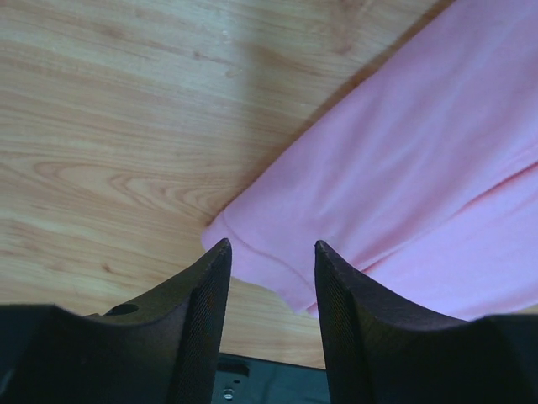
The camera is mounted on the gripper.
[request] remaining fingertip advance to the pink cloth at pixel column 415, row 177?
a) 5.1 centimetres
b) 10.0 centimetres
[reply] a
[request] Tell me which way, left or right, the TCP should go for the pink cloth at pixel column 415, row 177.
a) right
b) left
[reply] a
